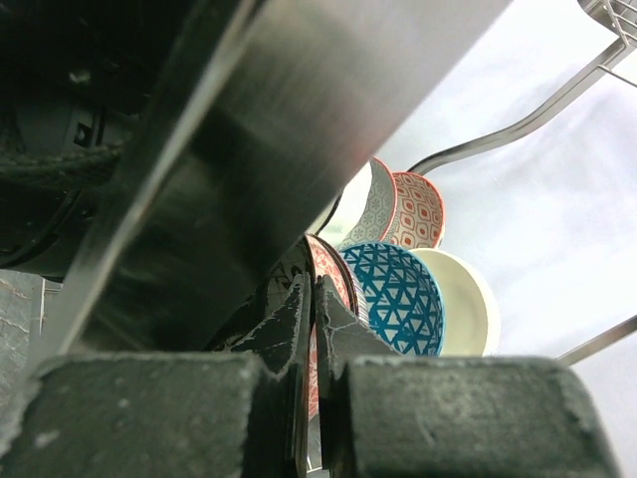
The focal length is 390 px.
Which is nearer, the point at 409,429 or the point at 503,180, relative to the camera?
the point at 409,429

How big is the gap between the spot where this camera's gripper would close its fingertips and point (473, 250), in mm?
393

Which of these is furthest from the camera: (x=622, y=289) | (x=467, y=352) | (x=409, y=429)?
(x=622, y=289)

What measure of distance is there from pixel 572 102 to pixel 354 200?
30.7cm

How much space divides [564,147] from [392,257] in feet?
0.950

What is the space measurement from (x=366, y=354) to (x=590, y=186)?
0.455 m

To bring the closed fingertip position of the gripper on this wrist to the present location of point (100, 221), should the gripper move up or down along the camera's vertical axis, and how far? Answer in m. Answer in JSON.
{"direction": "up", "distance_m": 0.021}

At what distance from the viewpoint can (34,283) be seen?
24.7 cm

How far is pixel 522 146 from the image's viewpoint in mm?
444

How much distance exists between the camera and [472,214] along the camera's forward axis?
0.484 metres

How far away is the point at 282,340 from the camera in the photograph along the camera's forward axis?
0.278 ft

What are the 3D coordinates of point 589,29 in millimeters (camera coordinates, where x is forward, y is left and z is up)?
(398, -280, 218)

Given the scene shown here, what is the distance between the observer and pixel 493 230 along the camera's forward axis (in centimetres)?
47.6

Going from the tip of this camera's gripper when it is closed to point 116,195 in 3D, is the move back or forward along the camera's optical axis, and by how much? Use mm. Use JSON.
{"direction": "back", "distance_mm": 66}

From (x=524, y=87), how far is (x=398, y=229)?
235 mm

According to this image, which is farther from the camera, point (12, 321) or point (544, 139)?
point (544, 139)

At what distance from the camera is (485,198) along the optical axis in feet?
1.555

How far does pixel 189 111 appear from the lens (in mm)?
65

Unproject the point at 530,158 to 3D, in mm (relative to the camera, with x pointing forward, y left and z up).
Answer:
(442, -243, 93)

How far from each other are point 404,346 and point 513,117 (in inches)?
13.13

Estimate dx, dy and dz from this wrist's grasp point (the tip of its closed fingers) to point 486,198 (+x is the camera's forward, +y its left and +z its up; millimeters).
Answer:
(324, -207, 68)

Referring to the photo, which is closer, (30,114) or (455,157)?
(30,114)

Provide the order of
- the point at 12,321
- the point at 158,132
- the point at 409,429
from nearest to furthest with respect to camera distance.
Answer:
the point at 409,429 < the point at 158,132 < the point at 12,321

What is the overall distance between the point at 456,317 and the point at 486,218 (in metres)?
0.230

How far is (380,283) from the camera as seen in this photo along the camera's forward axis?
0.276 m

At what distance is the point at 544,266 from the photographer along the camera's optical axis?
0.455m

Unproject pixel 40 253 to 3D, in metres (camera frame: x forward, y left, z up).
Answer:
(0.088, 0.064, -0.003)
